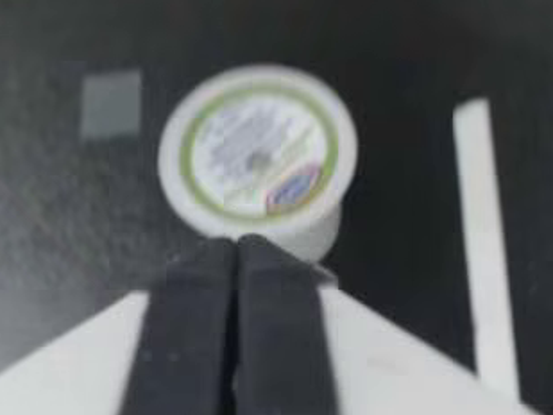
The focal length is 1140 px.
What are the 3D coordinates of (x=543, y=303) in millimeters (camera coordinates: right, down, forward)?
(70, 25, 301)

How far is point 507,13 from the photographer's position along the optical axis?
0.344m

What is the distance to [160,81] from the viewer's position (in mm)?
346

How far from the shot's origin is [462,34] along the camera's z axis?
0.342m

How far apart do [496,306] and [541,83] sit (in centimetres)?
7.1

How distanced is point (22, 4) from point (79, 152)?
2.40 inches

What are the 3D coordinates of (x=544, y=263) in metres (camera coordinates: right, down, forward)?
(0.071, 0.015, 0.306)

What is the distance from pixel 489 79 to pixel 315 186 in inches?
3.06

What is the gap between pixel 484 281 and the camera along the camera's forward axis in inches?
11.99

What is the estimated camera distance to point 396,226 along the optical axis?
0.315m

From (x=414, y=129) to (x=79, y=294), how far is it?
0.106 m

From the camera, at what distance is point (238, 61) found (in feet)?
1.136

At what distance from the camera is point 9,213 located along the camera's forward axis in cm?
33.0

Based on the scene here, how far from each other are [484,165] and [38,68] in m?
0.139

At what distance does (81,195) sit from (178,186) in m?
0.051

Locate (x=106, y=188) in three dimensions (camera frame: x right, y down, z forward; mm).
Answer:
(-49, -5, 331)

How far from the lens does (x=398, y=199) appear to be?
31.9 cm

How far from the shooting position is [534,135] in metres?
0.324
